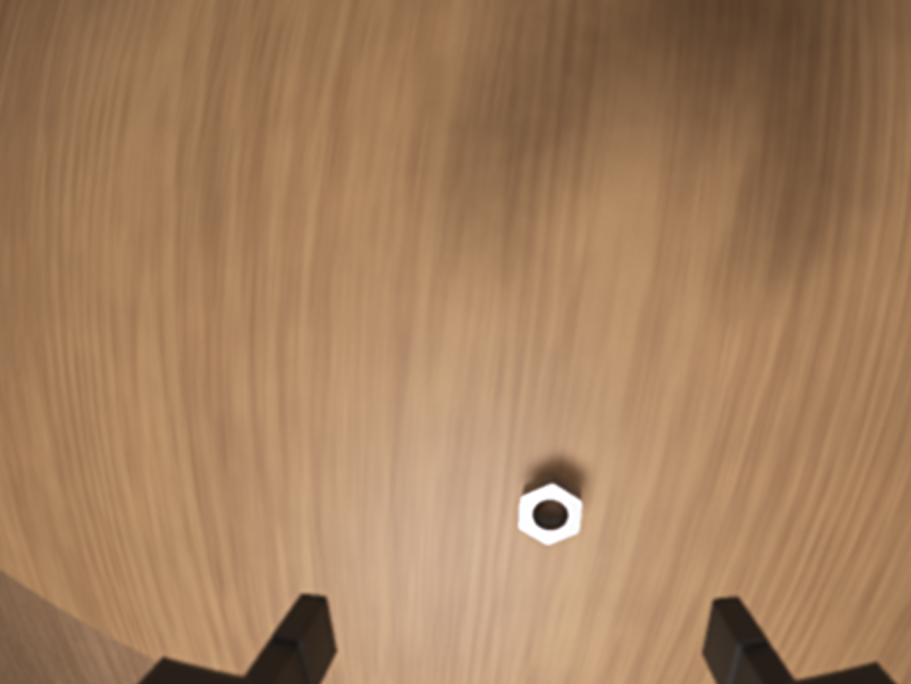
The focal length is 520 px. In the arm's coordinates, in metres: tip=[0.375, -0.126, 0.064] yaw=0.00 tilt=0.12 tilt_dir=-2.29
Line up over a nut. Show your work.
Nut: pixel (544, 522)
Spot straight below the gripper: (541, 454)
Error right in the image ≈ 0.001 m
Error up in the image ≈ -0.023 m
Image right, in the arm's axes = (cos(yaw), sin(yaw)) = (cos(0.00), sin(0.00)) = (1.000, 0.000)
Image up, in the arm's axes = (-sin(yaw), cos(yaw)) = (0.000, 1.000)
Move = error right × image right + error up × image up = 0.001 × (1.000, 0.000) + (-0.023) × (0.000, 1.000) = (0.001, -0.023) m
New position = tip + move = (0.375, -0.126) + (0.001, -0.023) = (0.376, -0.149) m
Length of the move = √(0.001² + (-0.023)²) = 0.023 m
Already lined up (within 0.02 m)? 0.023 ≥ 0.02, so no
